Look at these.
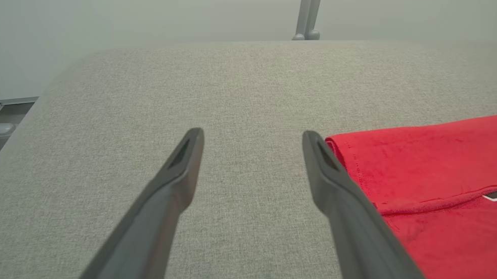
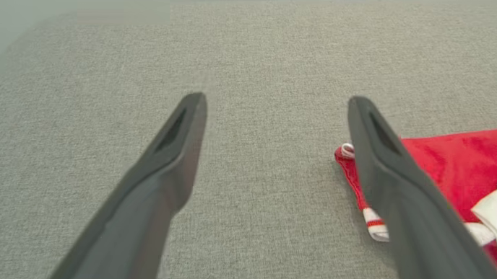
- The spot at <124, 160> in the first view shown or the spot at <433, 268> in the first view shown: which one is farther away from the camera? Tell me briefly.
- The spot at <124, 160> in the first view shown is deeper.
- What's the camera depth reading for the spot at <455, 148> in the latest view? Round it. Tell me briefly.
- Depth: 0.25 m.
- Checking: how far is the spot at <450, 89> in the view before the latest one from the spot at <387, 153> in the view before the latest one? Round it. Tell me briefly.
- Best guess: 0.19 m.
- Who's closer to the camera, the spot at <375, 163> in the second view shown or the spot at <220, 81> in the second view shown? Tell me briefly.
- The spot at <375, 163> in the second view shown, I think.
